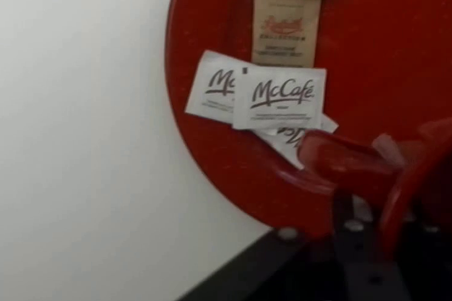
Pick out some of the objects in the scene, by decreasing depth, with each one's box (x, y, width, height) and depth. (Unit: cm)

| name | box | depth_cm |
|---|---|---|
| white sugar packet | [253, 115, 85, 55] | 32.0 |
| white sugar packet | [233, 66, 93, 63] | 30.1 |
| white sugar packet | [185, 50, 68, 74] | 29.3 |

